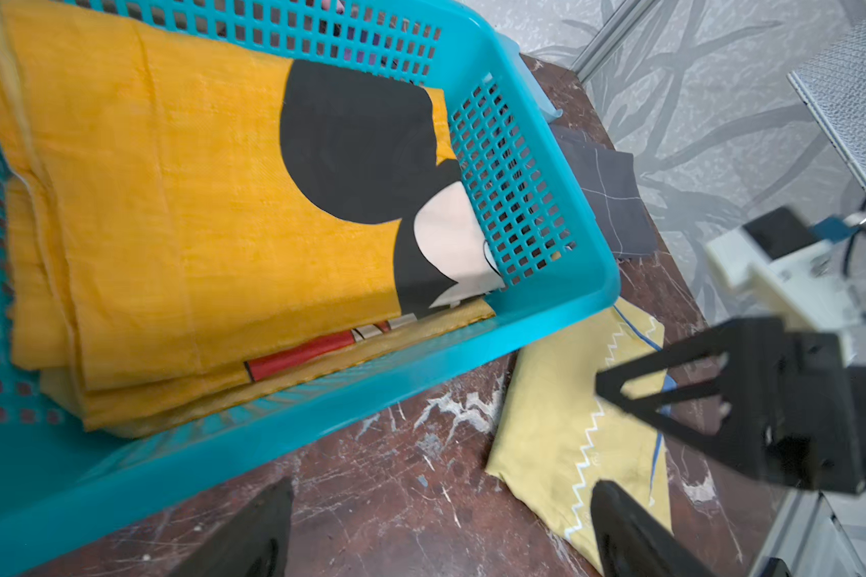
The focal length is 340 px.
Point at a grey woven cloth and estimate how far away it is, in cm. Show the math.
Pixel: (600, 164)
Edge pixels: (589, 137), (647, 256)
Span in pixels = sqrt((647 - 589)^2 + (256 - 137)^2) = 132 px
Physical span: about 19.1 cm
Depth = focal length * physical span / span in pixels = 340 * 19.1 / 132 = 49.2 cm
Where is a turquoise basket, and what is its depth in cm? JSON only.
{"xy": [101, 482], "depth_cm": 9.1}
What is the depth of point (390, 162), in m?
0.281
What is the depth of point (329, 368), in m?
0.218
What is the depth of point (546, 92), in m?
0.554
